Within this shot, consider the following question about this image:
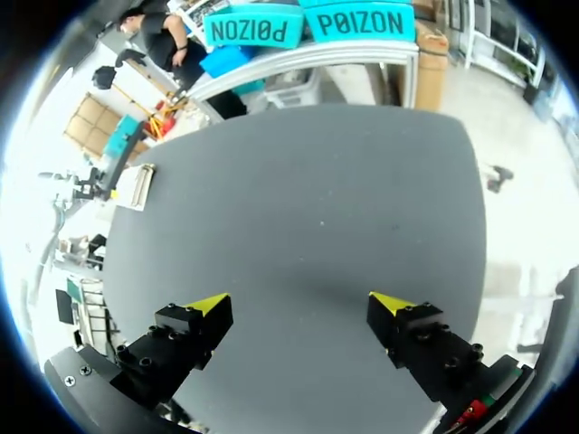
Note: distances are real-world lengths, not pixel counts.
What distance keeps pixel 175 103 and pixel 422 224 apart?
3856 millimetres

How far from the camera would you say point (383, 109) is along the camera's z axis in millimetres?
262

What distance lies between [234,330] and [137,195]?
0.515 metres

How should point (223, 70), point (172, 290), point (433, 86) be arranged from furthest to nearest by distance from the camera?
point (223, 70), point (433, 86), point (172, 290)

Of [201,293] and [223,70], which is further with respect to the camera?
[223,70]

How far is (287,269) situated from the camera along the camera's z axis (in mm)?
237

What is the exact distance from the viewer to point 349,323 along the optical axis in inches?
7.61

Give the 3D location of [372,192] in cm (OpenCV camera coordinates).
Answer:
(9.2, -4.1, 23.0)

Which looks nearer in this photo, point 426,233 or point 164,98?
point 426,233

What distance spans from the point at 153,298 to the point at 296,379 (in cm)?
34.8

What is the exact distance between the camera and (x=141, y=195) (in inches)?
17.34

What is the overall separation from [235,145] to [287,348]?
366mm

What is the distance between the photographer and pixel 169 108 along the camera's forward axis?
7.576 feet

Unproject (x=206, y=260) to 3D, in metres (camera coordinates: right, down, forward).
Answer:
(-0.153, 0.060, 0.285)

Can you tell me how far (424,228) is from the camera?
0.195 m

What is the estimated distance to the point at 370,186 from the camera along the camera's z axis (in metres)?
0.233

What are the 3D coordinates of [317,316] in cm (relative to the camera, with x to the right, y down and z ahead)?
(2.0, 10.9, 20.7)

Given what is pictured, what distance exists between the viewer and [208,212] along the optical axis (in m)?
0.316

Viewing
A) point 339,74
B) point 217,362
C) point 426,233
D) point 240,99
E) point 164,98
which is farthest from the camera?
point 164,98

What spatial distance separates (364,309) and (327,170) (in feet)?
0.616

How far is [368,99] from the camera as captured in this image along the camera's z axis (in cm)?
86.2

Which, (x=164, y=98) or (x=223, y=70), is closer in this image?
(x=223, y=70)

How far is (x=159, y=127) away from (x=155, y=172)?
9.559 ft
